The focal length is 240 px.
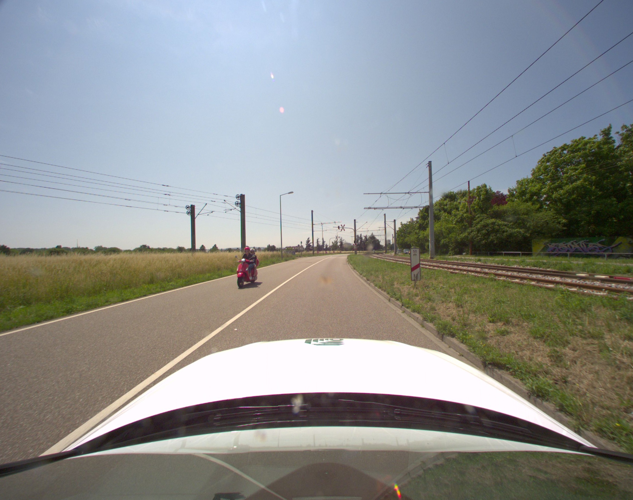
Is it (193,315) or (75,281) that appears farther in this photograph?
(75,281)

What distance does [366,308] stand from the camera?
237 inches

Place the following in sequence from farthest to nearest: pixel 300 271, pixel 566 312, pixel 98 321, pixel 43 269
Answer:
pixel 300 271
pixel 43 269
pixel 98 321
pixel 566 312

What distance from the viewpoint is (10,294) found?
6.11 m

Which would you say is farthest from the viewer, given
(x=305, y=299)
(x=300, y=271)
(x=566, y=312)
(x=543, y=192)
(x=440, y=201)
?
(x=440, y=201)

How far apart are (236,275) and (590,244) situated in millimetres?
36987

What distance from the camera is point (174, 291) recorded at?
8966mm

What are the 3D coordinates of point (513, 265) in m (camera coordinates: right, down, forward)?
(11.40, 0.98, 14.04)

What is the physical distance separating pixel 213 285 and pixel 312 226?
46801mm

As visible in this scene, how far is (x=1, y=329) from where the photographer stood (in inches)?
183

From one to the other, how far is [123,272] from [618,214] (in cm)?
4268

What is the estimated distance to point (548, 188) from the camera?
92.3ft

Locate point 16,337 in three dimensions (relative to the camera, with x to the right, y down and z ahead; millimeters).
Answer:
(-5573, 1600, 4332)

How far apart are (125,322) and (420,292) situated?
7.06 meters

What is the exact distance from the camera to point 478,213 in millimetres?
31633

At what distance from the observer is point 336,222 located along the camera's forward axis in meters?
53.3

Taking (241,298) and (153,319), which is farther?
(241,298)

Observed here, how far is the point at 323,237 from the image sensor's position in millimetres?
66365

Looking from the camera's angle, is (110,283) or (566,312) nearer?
(566,312)

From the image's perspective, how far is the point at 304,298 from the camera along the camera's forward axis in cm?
737

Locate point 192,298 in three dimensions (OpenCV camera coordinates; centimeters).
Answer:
(-413, 157, 761)

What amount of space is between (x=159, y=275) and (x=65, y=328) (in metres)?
6.82

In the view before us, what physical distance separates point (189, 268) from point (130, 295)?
581 centimetres
